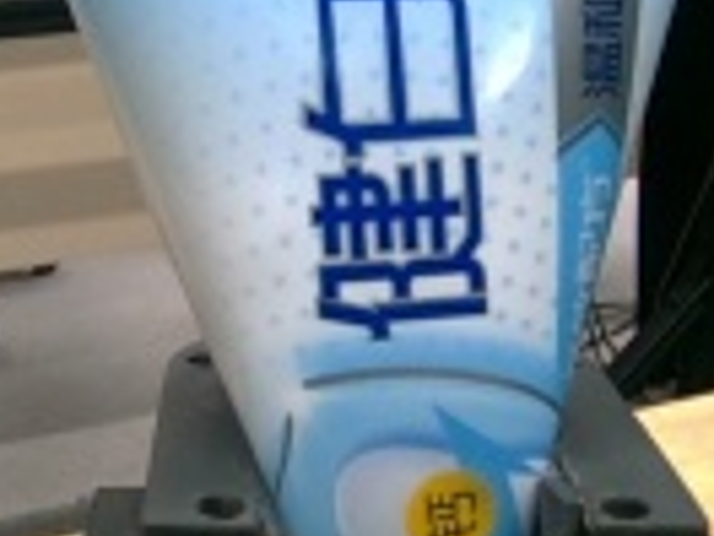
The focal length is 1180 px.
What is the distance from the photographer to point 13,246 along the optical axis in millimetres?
1479

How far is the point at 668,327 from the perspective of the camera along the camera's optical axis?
150.4cm

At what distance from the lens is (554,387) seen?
8.6 cm

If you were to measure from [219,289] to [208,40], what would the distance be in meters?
0.017

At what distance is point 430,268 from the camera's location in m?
0.083

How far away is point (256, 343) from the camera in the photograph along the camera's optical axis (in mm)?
83

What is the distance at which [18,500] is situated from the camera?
1549mm

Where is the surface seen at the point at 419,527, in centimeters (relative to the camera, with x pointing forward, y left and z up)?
(8.3, -0.4, -1.9)

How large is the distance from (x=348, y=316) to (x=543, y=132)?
19 millimetres

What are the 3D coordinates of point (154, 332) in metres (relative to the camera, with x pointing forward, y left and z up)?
(2.052, 0.362, -0.116)

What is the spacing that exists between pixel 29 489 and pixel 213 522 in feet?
5.227

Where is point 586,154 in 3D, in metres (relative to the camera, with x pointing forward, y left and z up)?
(0.086, -0.016, 0.008)

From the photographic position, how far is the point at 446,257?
0.272 ft

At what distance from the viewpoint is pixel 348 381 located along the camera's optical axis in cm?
8.3

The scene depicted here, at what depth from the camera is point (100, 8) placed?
8.3cm
